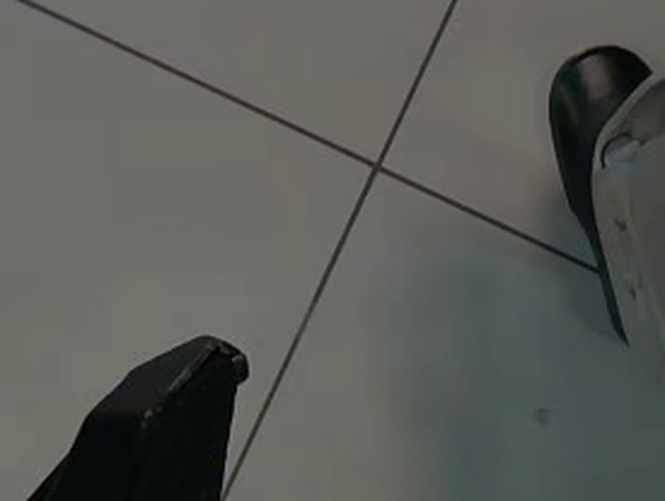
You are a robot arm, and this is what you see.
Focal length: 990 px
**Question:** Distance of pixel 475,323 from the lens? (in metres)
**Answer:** Approximately 0.635 metres.

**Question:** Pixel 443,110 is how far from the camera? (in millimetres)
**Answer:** Approximately 613 millimetres.

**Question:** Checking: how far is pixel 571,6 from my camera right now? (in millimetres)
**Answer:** Approximately 592 millimetres.

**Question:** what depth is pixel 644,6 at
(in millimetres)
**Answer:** Approximately 586 millimetres.

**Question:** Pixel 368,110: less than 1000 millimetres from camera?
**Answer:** Yes.

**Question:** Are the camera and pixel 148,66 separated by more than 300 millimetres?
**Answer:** Yes.

